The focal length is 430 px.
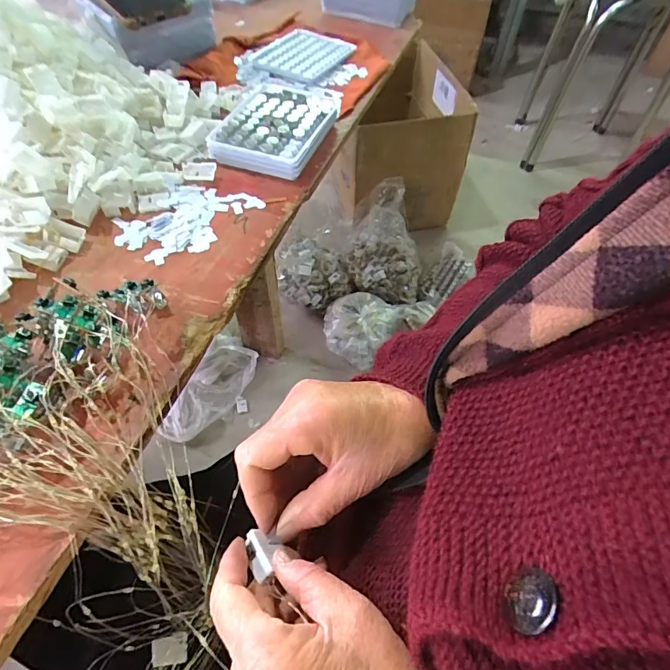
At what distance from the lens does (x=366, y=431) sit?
0.24m

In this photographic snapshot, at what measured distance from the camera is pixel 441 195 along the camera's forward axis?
1.17m

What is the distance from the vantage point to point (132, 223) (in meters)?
0.37

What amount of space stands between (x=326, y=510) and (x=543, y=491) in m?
0.12

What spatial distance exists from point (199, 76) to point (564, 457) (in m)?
0.56

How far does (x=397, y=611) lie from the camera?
0.21 metres

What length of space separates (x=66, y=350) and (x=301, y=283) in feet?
2.39

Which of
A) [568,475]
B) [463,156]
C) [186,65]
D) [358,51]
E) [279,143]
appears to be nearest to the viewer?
[568,475]

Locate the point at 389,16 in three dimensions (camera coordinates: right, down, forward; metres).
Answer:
(0.090, -0.531, 0.725)

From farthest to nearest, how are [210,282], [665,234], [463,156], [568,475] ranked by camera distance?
[463,156] → [210,282] → [568,475] → [665,234]

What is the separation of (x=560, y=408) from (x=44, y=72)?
1.535 feet

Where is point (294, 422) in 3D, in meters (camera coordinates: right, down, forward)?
(-0.022, 0.047, 0.230)

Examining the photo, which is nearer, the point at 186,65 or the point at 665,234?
the point at 665,234

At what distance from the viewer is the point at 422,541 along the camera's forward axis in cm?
18.3

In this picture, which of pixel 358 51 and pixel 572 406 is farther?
pixel 358 51

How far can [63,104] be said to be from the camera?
37.0 centimetres

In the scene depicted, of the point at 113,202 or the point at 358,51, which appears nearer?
the point at 113,202

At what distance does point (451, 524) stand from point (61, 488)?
19.3 centimetres

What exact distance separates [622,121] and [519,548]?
6.246ft

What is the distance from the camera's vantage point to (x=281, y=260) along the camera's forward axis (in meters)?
0.91

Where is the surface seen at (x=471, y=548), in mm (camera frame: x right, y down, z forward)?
(54, 84, 171)

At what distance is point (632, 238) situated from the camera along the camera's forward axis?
0.14 meters

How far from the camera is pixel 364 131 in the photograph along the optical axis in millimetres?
906
